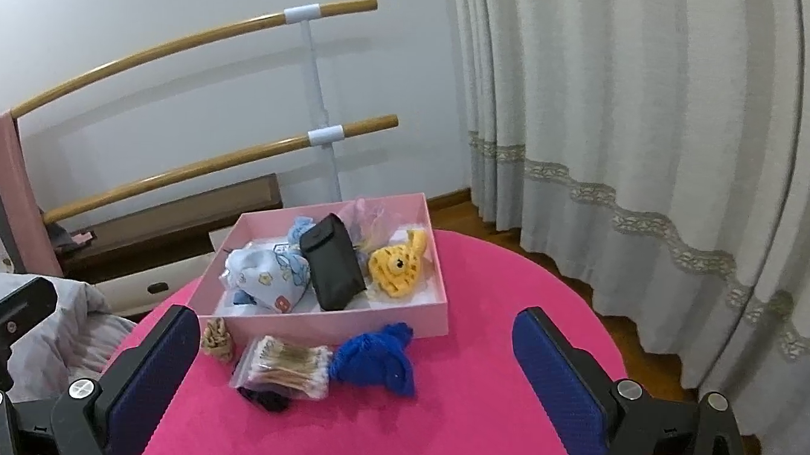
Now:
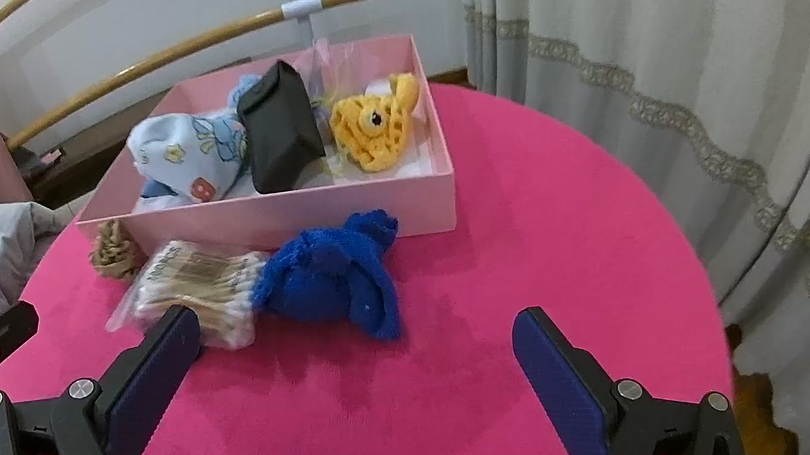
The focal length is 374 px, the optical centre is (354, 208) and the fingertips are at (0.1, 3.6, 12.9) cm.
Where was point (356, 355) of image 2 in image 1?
[387, 404]
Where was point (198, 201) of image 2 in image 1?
[280, 311]
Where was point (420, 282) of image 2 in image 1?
[424, 365]
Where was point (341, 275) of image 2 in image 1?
[381, 359]
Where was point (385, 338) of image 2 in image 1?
[406, 393]
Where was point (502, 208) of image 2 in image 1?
[479, 322]
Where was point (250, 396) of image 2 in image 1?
[322, 428]
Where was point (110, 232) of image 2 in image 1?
[218, 326]
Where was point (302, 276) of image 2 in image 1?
[360, 359]
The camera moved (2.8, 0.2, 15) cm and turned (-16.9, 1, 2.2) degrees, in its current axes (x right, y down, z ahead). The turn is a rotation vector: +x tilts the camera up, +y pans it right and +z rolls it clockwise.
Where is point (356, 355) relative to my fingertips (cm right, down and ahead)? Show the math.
In image 1: (387, 404)
Lens distortion: too large to triangulate
Estimated depth: about 18.7 cm
Right of the camera: about 0.1 cm
Down from the camera: about 7.7 cm
Offset = (right, down, depth) - fingertips = (0.1, 7.7, 18.7) - (0.1, 3.6, 12.9) = (0.0, 4.1, 5.8) cm
Would closing now pinch that exact spot? no
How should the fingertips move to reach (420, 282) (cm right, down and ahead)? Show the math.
In image 1: (424, 365)
Lens distortion: too large to triangulate
Estimated depth: about 21.2 cm
Right of the camera = (x - centre x) * depth / focal length = (420 - 354) * 21.2 / 374 = 3.7 cm
Down from the camera = (y - centre y) * depth / focal length = (282 - 208) * 21.2 / 374 = 4.2 cm
Offset = (right, down, depth) - fingertips = (3.7, 4.2, 21.2) - (0.1, 3.6, 12.9) = (3.6, 0.6, 8.3) cm
Would closing now pinch that exact spot? no
